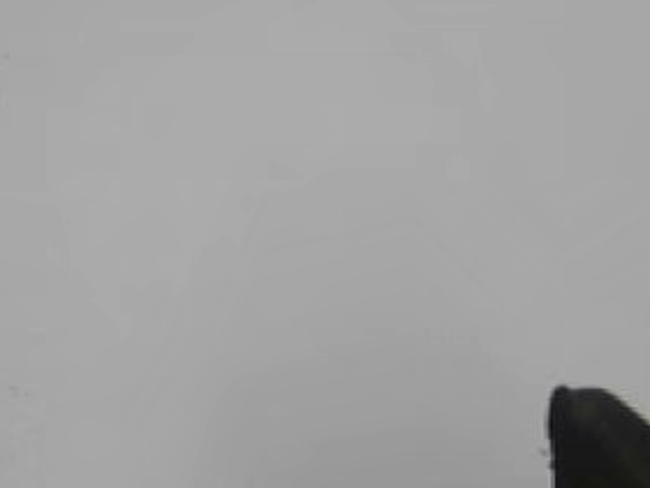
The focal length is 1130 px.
the surface at (287, 359) camera range (mm): 415
the surface at (579, 72) depth estimate (mm): 512
sensor-to-surface at (341, 5) distance (mm): 536
